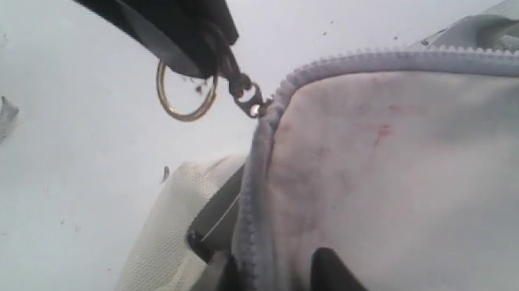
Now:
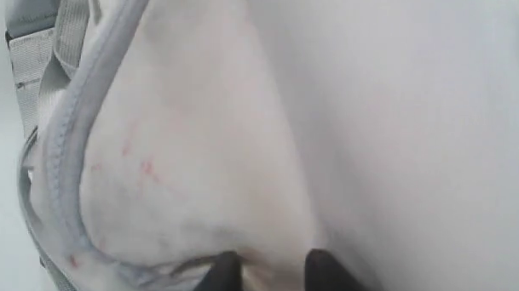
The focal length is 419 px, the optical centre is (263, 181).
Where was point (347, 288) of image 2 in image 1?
on the gripper
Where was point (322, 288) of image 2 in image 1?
on the gripper
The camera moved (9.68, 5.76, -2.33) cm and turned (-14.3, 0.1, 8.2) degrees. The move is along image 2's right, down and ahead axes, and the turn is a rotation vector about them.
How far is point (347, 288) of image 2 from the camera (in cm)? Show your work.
In image 1: it moves with the camera, so can't triangulate
Depth ~ 9.2 cm
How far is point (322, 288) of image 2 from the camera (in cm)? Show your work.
In image 1: it moves with the camera, so can't triangulate
Depth ~ 9.4 cm
